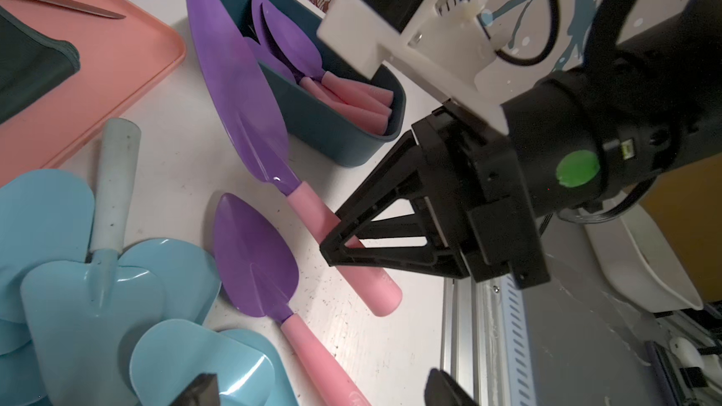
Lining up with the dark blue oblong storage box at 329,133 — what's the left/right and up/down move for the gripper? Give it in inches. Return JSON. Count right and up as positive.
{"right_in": 0.3, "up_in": 1.1}
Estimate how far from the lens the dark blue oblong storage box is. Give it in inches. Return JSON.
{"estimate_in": 12.6}
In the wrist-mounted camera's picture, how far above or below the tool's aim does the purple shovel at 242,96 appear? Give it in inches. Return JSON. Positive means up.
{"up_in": 2.9}
